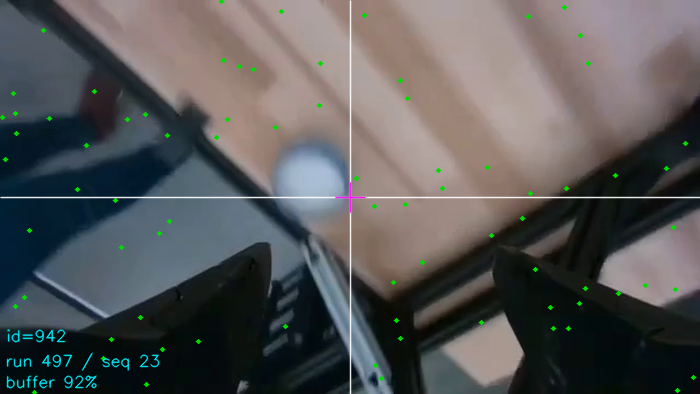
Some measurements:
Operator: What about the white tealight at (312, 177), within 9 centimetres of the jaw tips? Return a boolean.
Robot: false
